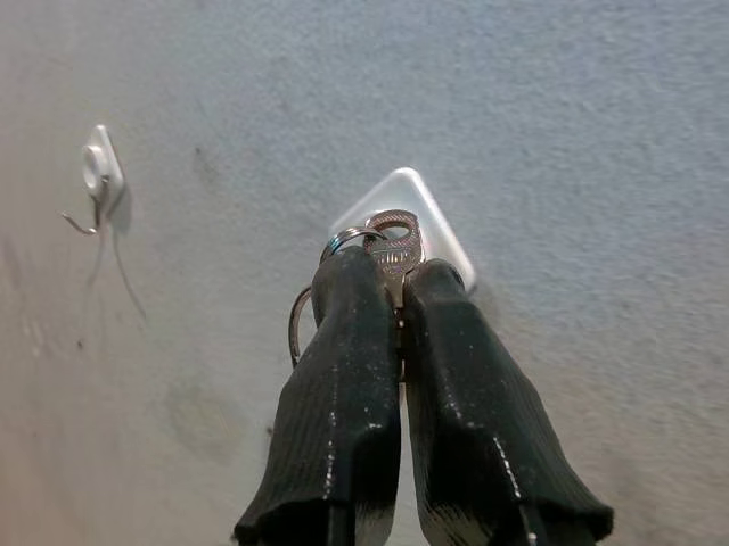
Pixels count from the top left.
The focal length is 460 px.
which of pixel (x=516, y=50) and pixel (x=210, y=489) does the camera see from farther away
Pixel (x=210, y=489).
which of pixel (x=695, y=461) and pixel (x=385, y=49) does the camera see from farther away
Pixel (x=385, y=49).
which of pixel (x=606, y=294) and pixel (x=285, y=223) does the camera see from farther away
Pixel (x=285, y=223).
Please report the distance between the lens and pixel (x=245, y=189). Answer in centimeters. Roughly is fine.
20cm.
